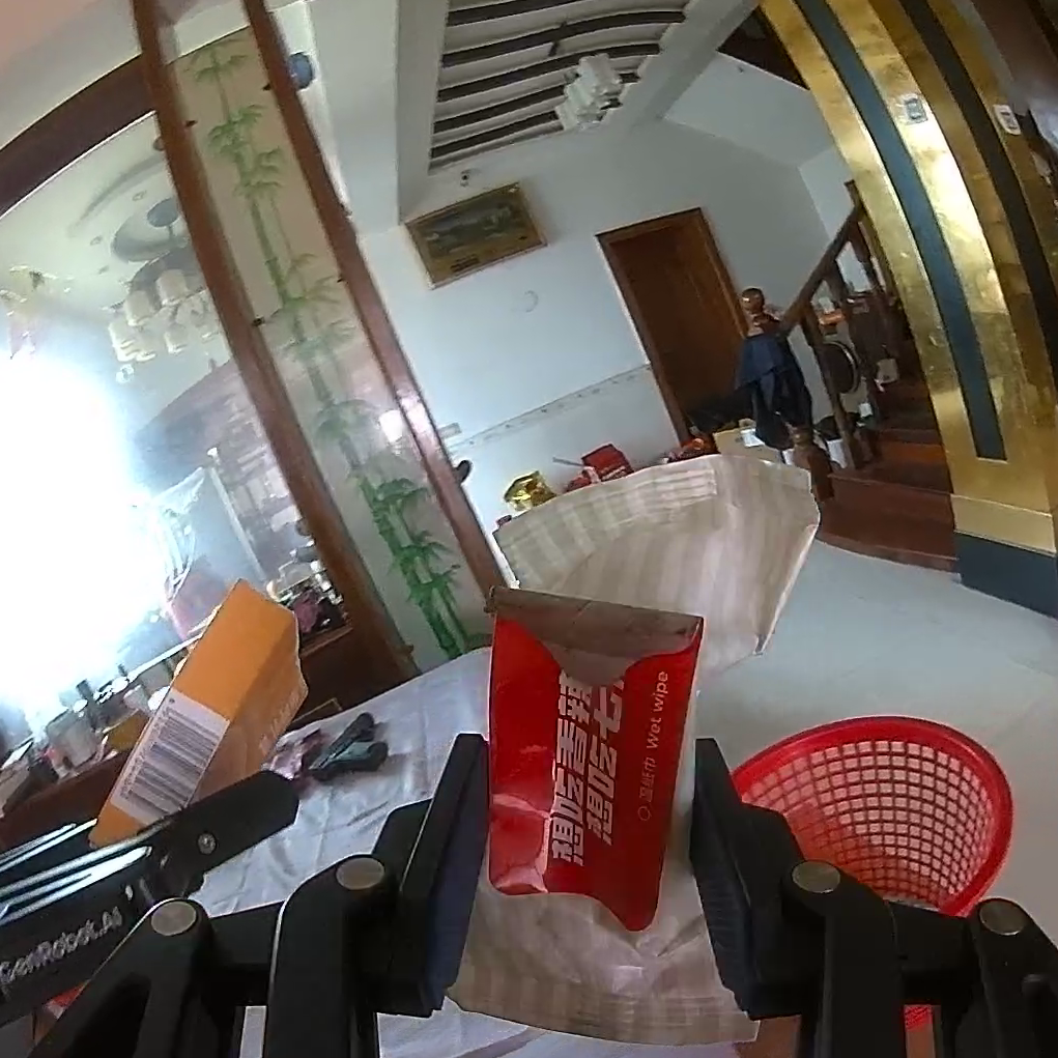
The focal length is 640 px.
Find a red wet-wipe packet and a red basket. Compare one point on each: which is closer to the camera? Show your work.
Red wet-wipe packet: at (590, 683), depth ≈ 10.7 cm
Red basket: at (906, 804), depth ≈ 40.1 cm
Comparison: 10.7 < 40.1
Closer to the camera: red wet-wipe packet
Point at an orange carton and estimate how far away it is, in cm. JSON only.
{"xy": [238, 687], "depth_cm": 17.7}
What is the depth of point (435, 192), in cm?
396.7
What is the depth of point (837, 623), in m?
2.14
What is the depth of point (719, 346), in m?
4.82
